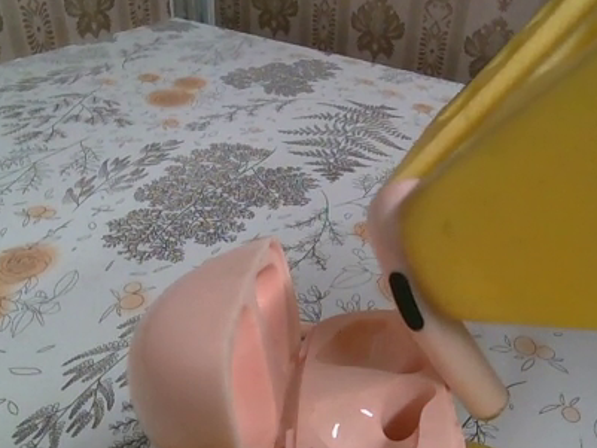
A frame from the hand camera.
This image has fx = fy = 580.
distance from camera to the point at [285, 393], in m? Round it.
Approx. 0.07 m

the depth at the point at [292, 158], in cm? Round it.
Approx. 43 cm

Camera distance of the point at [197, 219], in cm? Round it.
Approx. 36 cm

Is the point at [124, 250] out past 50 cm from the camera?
No

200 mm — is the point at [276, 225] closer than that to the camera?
No

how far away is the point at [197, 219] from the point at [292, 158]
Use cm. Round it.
Approx. 10 cm

